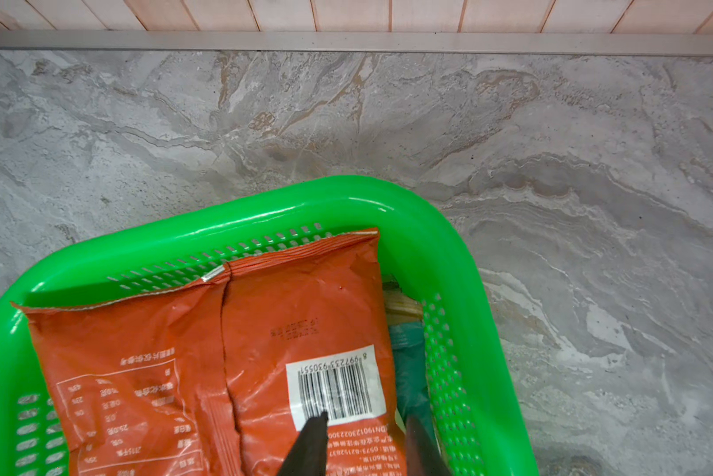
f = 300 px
1. How much more forward travel do the fingers need to be level with the green basket at pixel (440, 259)?
approx. 7.2cm
2. fingertips to the orange-red chips bag at pixel (310, 360), forward component along the gripper's pointing direction only?
approx. 5.4cm
3. The green basket at pixel (440, 259): lateral and vertical shift needed to align the TCP?
right: 3.6cm, then up: 2.2cm
4. Tell me which way, left or right, the TCP should go for the orange-red chips bag at pixel (310, 360).
left
